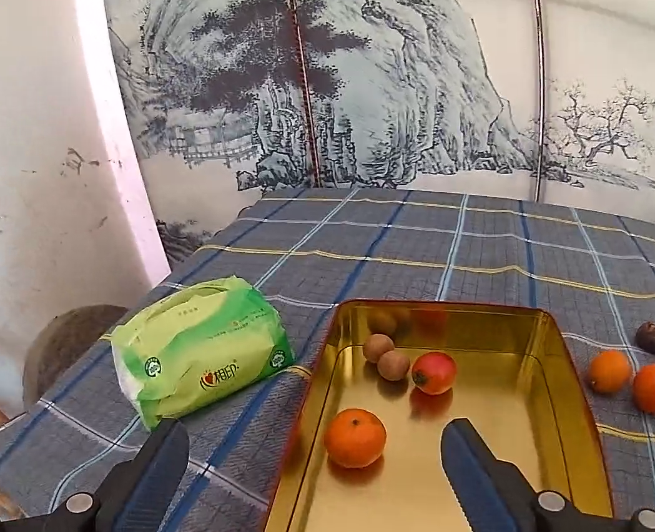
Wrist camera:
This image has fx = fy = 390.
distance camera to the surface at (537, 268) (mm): 422
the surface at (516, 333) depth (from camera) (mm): 285
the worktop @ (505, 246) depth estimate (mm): 477
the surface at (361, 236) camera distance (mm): 535
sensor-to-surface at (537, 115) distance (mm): 672
